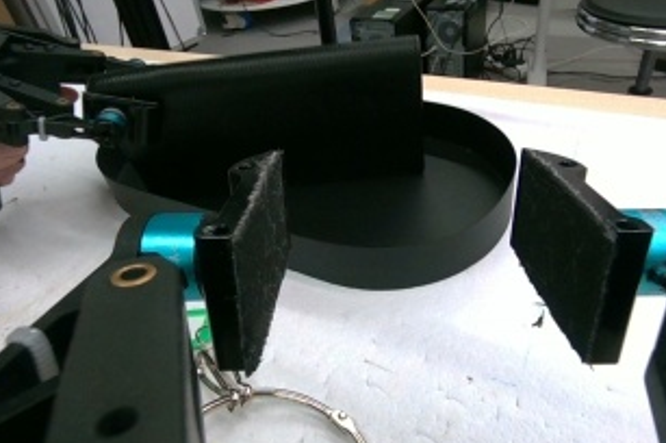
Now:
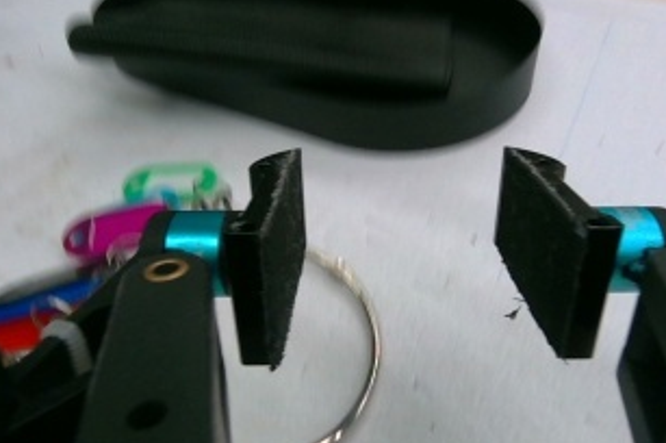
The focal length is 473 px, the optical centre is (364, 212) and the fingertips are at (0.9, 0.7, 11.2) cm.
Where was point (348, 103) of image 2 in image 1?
[336, 247]
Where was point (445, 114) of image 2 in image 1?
[427, 251]
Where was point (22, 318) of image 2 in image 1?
out of view
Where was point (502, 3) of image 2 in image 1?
[480, 129]
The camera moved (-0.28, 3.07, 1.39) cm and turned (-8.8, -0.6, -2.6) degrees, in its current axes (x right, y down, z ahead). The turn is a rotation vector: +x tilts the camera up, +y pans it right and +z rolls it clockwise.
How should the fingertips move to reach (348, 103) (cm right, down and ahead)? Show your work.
Same point in image 1: (336, 247)
Lens distortion: small
With the camera's turn undone = (336, 247) rotated by (8.8, 0.6, 2.6) degrees = (341, 173)
Disparity in y = 173 - 103 = 70 px
Pixels from centre = 173 - 212 = -39 px
Depth = (focal length · move down - pixels from centre · move ahead) / disparity = (473 · 3.07 - (-39) · 1.39) / 70 = (1452.11 - (-54.21)) / 70 = 1506.32 / 70 = 21.5 cm
Right of the camera = (x - centre x) · depth / focal length = (348 - 364) · 21.5 / 473 = -0.7 cm
Down from the camera = (y - centre y) · depth / focal length = (103 - 212) · 21.5 / 473 = -5.0 cm
Offset = (right, down, depth) - fingertips = (-0.7, -5.0, 21.5) - (0.9, 0.7, 11.2) = (-1.6, -5.7, 10.3) cm
Between the fingers? no
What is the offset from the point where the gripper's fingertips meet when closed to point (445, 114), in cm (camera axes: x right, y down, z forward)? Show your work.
Same point in image 1: (427, 251)
Lens distortion: small
With the camera's turn undone = (427, 251) rotated by (8.8, 0.6, 2.6) degrees = (432, 181)
Disparity in y = 181 - 114 = 67 px
Pixels from centre = 181 - 212 = -31 px
Depth = (focal length · move down - pixels from centre · move ahead) / disparity = (473 · 3.07 - (-31) · 1.39) / 67 = (1452.11 - (-43.09)) / 67 = 1495.2 / 67 = 22.3 cm
Right of the camera = (x - centre x) · depth / focal length = (445 - 364) · 22.3 / 473 = 3.8 cm
Down from the camera = (y - centre y) · depth / focal length = (114 - 212) · 22.3 / 473 = -4.6 cm
Offset = (right, down, depth) - fingertips = (3.8, -4.6, 22.3) - (0.9, 0.7, 11.2) = (2.9, -5.3, 11.1) cm
Between the fingers? no
